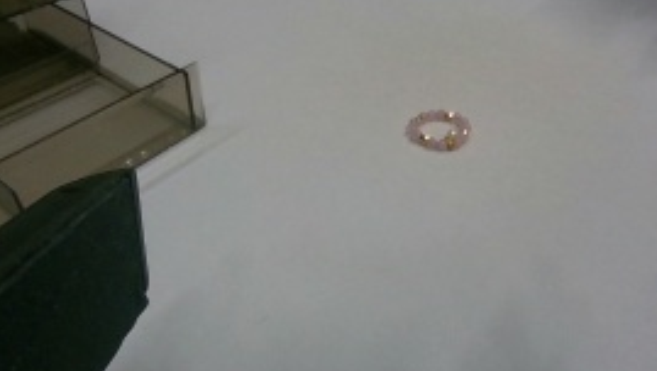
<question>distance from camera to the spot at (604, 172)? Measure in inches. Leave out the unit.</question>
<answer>8.5</answer>
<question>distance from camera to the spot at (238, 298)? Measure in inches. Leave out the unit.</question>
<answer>6.6</answer>
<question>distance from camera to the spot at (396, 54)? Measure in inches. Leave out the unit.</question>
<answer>11.2</answer>
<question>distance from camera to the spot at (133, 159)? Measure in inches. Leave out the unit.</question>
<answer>8.2</answer>
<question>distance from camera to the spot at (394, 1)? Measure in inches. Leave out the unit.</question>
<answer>13.3</answer>
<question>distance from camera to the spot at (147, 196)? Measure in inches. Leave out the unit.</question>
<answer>8.0</answer>
